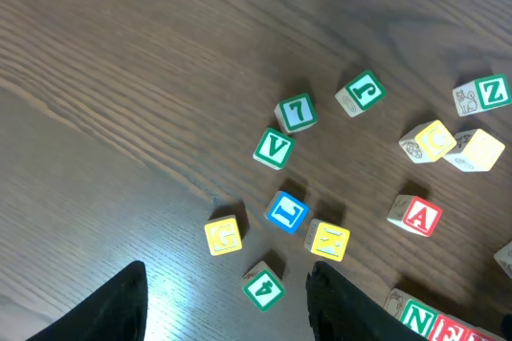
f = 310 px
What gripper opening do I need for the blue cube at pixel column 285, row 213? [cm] Looks like 3.4 cm.
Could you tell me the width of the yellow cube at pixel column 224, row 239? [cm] I'd say 3.0 cm.
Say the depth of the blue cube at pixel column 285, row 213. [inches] Around 11.4 in.
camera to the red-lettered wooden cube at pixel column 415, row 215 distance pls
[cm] I'd estimate 28.7 cm.
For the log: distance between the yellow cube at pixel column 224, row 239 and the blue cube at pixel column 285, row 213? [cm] That's roughly 6.2 cm.
